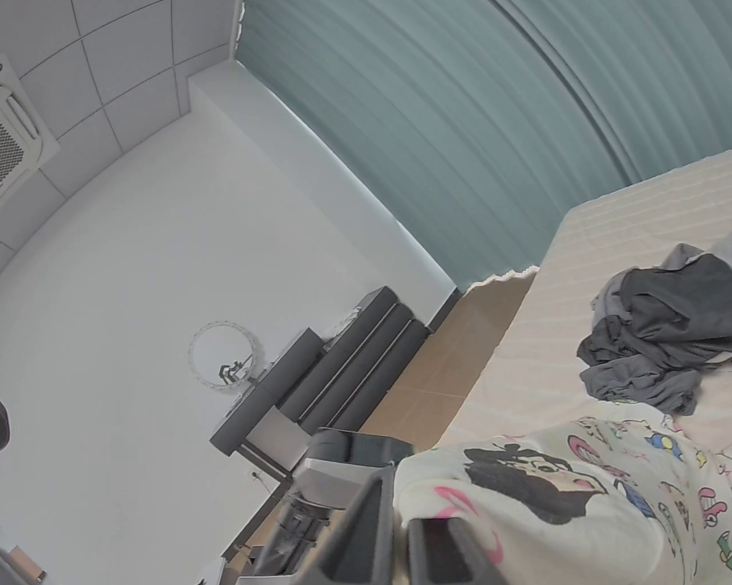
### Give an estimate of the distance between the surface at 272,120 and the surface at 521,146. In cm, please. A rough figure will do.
187

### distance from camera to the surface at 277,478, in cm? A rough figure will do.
181

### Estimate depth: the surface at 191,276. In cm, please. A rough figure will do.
207

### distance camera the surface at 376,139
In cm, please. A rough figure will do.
193

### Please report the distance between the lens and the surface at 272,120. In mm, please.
2168

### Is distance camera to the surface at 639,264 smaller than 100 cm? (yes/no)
Yes.

